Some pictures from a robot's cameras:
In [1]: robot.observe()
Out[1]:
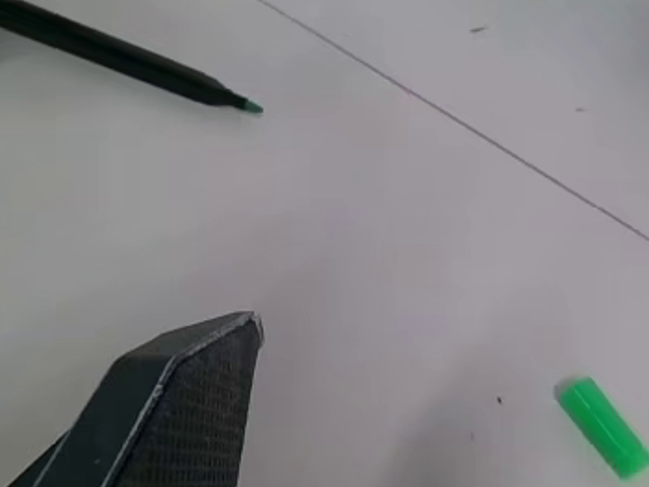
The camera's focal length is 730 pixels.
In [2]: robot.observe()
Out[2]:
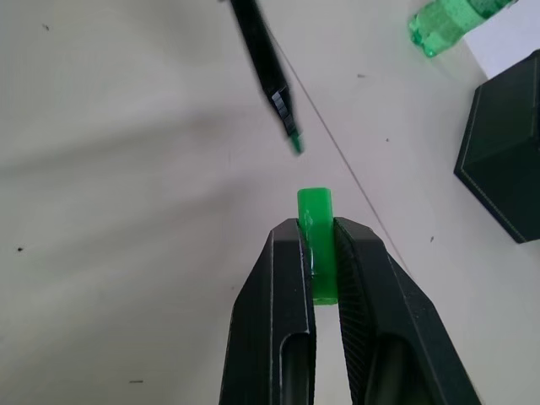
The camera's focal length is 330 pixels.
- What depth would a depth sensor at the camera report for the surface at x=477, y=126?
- Approximately 0.404 m.
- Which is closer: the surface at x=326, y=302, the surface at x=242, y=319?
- The surface at x=242, y=319.
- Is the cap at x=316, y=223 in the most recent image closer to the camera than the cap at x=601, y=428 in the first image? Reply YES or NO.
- YES.
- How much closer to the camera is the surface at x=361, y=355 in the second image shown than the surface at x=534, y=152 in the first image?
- 0.264 m.
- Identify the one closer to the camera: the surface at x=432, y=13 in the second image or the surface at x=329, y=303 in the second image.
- The surface at x=329, y=303 in the second image.
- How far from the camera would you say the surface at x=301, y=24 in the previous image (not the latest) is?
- Approximately 0.342 m.
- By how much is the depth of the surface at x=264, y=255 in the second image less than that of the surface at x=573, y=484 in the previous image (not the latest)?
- 0.128 m.
